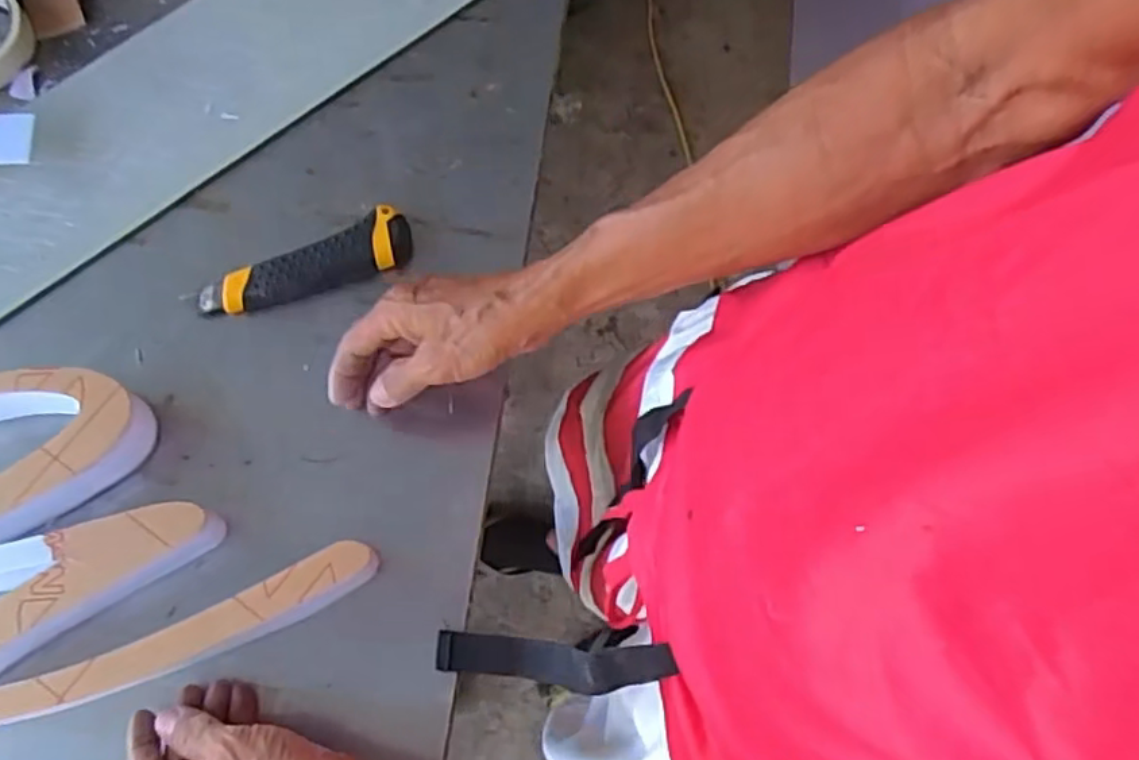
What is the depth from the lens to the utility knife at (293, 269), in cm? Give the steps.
Opposite edges: (202, 316), (409, 222)
Actual span parallel to the image plane ≈ 15.9 cm
Apparent span = √((409 - 202)² + (316 - 222)²) = 227 px
Focal length ≈ 820 px
Depth = focal length × actual span / apparent span = 820 × 15.9 / 227 = 57.4 cm
